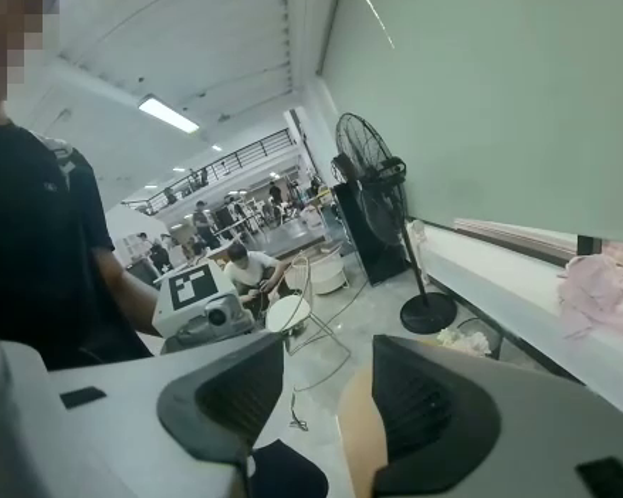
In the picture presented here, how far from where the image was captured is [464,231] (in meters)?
1.366

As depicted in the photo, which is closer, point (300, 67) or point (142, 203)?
point (300, 67)

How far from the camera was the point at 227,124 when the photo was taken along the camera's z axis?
317.0 centimetres

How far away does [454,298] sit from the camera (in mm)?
1369

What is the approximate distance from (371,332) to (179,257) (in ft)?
13.928

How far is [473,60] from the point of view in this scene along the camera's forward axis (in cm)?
57.1

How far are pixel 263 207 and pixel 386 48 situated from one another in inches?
198.72

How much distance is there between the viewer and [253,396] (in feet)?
0.265

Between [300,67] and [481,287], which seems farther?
[300,67]

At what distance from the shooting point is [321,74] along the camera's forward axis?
7.699 feet

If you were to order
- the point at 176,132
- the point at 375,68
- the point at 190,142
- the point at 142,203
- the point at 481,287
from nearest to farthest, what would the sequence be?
1. the point at 481,287
2. the point at 375,68
3. the point at 176,132
4. the point at 190,142
5. the point at 142,203

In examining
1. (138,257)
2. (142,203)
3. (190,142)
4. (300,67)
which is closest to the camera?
(300,67)

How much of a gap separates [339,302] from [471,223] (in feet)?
4.532

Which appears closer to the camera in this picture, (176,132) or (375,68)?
(375,68)

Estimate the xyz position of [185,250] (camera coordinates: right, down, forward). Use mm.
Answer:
(-2686, 60, 4275)

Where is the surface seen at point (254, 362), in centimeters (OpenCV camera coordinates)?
(-2.3, 4.5, 8.1)

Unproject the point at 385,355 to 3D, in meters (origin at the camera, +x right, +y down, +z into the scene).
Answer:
(0.030, 0.045, 0.083)

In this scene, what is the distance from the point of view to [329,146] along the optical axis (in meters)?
2.940

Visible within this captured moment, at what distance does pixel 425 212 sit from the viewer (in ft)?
5.406

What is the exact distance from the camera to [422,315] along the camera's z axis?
1.376 m

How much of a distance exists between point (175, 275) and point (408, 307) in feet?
5.376

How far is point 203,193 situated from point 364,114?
16.173 feet

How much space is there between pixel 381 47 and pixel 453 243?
4.917 ft
